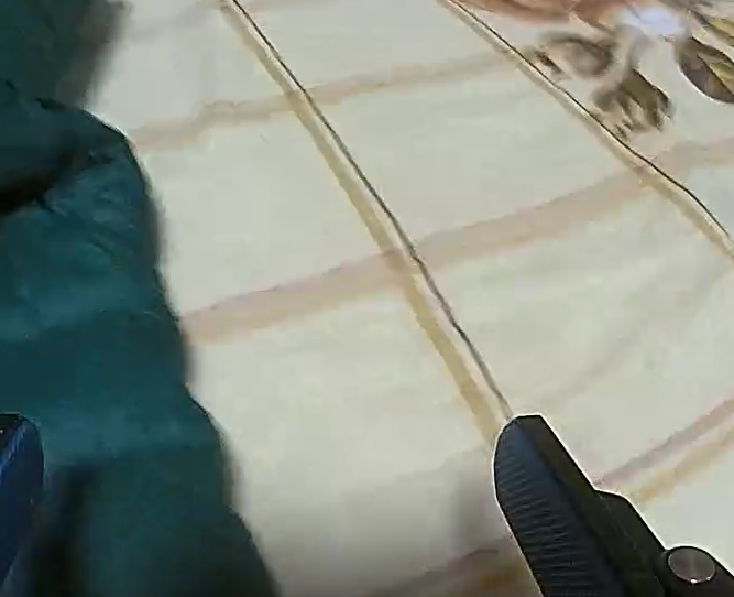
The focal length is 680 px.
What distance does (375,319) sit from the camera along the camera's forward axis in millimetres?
203

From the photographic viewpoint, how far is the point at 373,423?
0.592 feet

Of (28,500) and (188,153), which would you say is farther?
(188,153)

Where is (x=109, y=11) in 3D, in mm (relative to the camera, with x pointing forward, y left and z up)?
(334, 140, 159)

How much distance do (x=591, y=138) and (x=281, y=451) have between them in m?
0.180

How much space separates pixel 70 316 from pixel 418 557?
0.358ft

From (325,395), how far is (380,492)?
32 mm

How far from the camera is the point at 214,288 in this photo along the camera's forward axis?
0.683ft

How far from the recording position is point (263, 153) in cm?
25.1

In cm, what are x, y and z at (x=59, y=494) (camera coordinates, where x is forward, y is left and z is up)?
(13.5, 6.6, -4.4)

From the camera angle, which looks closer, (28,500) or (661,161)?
(28,500)

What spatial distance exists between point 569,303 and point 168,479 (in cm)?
13.1

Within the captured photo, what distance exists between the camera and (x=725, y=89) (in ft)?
0.990

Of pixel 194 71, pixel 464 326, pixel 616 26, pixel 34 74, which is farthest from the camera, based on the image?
pixel 616 26

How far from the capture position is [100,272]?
0.587ft

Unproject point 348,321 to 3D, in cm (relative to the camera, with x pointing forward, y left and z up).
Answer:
(20.2, 0.5, -0.7)

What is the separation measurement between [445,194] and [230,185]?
0.077m

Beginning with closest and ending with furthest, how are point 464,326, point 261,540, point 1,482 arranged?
point 1,482 → point 261,540 → point 464,326

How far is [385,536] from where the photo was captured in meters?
0.160

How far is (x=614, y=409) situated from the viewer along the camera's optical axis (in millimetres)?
183

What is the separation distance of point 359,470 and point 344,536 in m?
0.018

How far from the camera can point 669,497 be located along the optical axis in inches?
6.51

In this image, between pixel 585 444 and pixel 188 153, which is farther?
pixel 188 153
